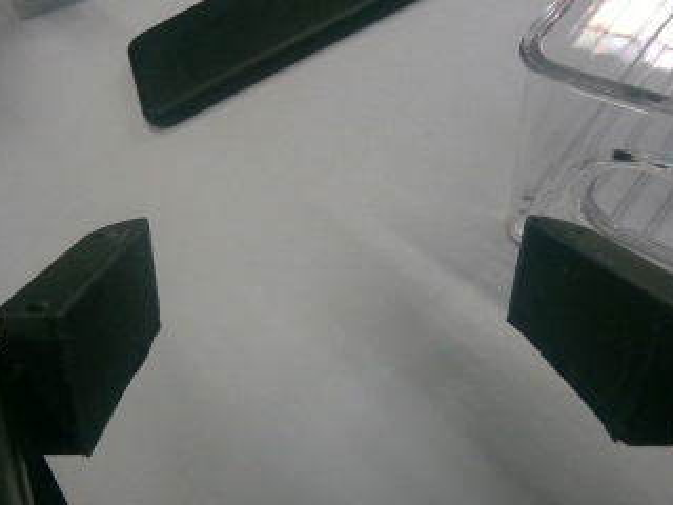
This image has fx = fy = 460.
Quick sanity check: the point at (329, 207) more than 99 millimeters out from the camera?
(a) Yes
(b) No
a
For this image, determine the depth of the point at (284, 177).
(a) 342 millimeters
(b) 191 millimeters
b
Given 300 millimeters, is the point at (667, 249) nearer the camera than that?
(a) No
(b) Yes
b
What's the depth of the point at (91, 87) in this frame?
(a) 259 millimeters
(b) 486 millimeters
a
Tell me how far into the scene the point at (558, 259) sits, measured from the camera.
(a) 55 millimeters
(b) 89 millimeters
b
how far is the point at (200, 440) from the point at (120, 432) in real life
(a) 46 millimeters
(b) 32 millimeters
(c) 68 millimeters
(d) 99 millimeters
b
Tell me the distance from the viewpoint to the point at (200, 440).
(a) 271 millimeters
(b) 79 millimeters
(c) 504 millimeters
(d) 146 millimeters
d
